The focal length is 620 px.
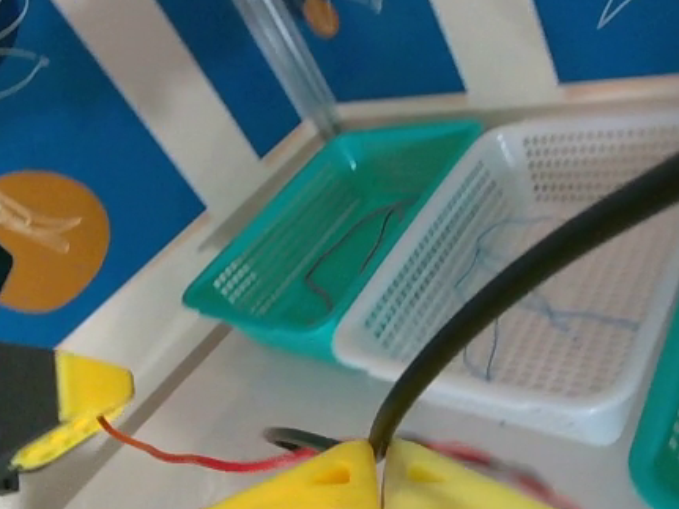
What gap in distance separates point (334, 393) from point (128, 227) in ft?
1.14

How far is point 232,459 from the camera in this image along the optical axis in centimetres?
65.3

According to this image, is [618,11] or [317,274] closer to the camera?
[618,11]

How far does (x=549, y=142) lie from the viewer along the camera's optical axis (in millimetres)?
662

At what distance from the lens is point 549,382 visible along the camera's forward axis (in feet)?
1.72

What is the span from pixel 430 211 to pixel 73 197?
42.6cm

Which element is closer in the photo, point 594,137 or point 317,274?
point 594,137

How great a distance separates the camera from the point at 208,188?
863mm

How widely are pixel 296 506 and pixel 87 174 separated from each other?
756mm

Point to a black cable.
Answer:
[629, 200]

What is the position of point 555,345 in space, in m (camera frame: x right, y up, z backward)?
(0.196, -0.083, -0.550)

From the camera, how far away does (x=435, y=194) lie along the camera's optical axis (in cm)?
64.7

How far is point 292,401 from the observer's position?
0.68 meters

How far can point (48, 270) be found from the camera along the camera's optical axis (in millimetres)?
741

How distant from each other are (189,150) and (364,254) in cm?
27.2

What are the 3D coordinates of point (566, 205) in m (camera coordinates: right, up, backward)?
(0.255, 0.055, -0.683)

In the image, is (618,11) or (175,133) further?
(175,133)

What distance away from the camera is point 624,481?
434 mm
